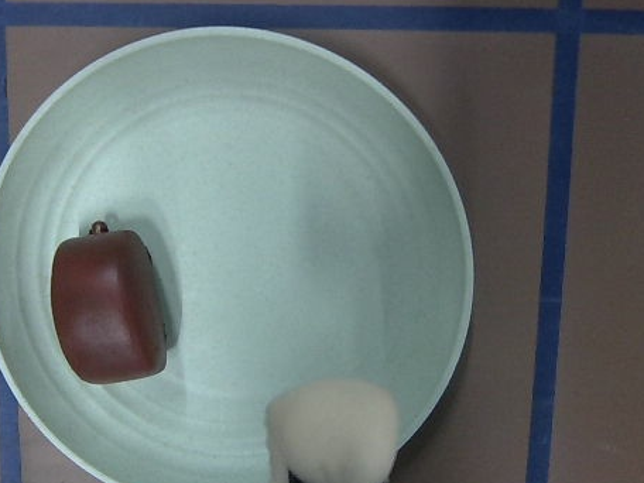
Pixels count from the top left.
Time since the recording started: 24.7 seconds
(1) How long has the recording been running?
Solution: 24.7 seconds
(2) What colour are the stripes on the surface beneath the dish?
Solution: The stripes are blue.
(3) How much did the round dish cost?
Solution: The photo doesn't show a price, so I can't tell what it cost.
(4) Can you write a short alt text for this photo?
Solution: A dark reddish-brown object rests on a pale green plate, with a blurry whitish shape at the bottom edge of the view.
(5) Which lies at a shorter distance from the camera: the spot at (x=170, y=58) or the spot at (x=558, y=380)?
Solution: The spot at (x=170, y=58)
